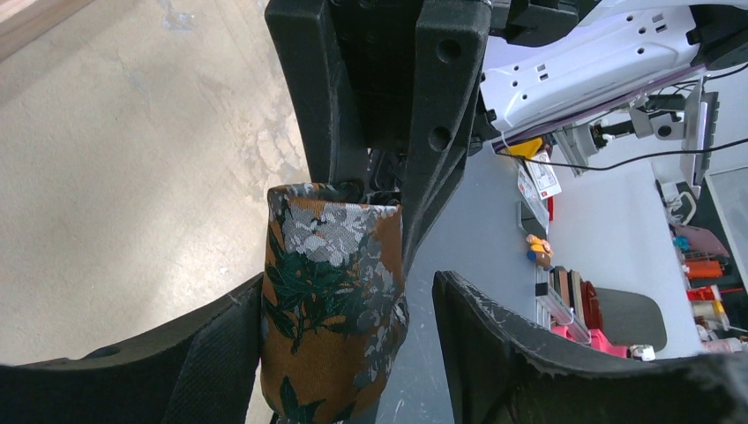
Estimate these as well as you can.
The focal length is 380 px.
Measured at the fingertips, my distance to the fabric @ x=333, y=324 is 1.4 in.
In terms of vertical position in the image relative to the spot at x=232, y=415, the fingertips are further up.
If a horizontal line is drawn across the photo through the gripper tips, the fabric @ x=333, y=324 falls below it.
